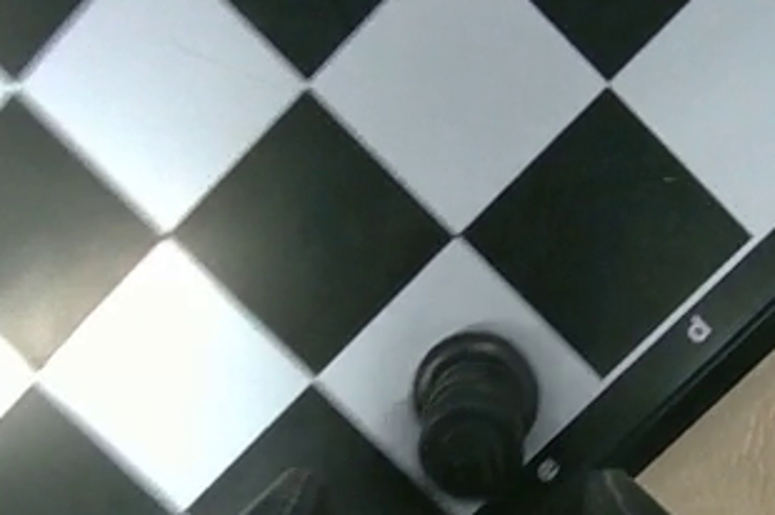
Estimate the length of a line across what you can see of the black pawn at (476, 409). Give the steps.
True span ≈ 2.6 cm
Endpoints: (476, 333), (476, 498)
Span in pixels = 498 - 333 = 165 px
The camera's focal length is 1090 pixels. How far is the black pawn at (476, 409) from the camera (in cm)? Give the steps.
Depth = focal length * true span / span in pixels = 1090 * 2.6 / 165 = 17.2 cm
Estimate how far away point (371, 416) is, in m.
0.171
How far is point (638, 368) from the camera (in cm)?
16.8
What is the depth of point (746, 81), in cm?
15.9
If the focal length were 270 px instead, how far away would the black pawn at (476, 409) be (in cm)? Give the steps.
Depth = focal length * true span / span in pixels = 270 * 2.6 / 165 = 4.3 cm
